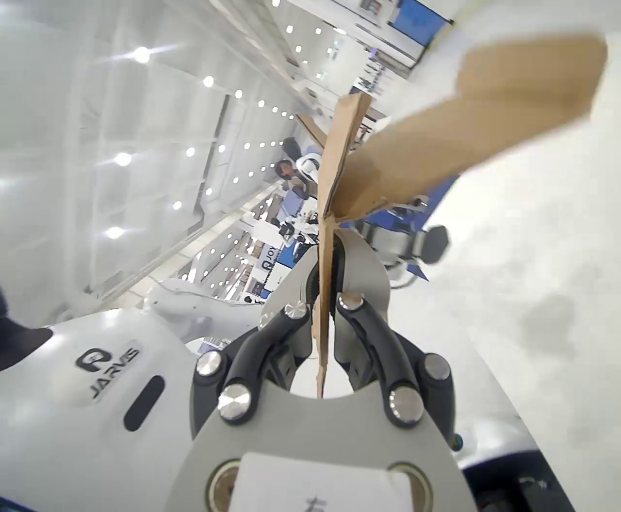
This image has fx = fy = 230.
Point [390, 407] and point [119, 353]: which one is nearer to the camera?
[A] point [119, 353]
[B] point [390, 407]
[B] point [390, 407]
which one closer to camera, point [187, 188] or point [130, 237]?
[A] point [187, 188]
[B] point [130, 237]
[B] point [130, 237]
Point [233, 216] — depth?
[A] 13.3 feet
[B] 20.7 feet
[B] 20.7 feet
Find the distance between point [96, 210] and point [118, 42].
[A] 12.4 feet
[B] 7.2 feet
[B] 7.2 feet
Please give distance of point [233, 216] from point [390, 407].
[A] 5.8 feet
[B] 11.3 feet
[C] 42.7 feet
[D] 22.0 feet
[D] 22.0 feet
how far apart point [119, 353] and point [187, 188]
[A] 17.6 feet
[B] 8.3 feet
[A] 17.6 feet
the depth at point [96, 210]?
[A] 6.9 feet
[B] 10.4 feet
[B] 10.4 feet
